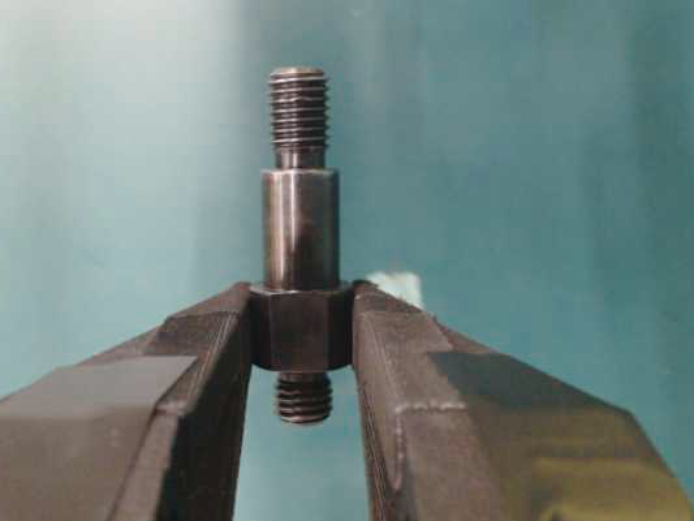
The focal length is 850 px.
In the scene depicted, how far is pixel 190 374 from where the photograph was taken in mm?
103

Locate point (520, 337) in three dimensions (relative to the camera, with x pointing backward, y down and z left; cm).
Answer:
(-20.6, 1.9, -4.2)

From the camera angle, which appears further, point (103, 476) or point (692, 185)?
point (692, 185)

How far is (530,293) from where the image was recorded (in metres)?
0.208

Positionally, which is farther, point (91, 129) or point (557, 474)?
point (91, 129)

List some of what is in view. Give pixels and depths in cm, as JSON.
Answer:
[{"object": "shaft", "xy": [302, 239], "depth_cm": 14.7}]

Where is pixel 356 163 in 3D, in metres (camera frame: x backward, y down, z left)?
(-0.214, -0.024, -0.002)

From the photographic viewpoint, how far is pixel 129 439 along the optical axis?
8.3 centimetres

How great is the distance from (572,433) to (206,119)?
0.154m

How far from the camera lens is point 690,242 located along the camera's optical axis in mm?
208

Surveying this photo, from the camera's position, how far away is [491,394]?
0.096 metres

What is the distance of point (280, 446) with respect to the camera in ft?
0.670

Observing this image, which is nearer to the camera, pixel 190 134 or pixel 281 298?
pixel 281 298

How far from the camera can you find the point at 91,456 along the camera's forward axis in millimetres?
80

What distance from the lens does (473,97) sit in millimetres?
214

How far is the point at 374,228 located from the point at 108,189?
6.9 centimetres

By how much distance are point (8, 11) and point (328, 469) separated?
145mm
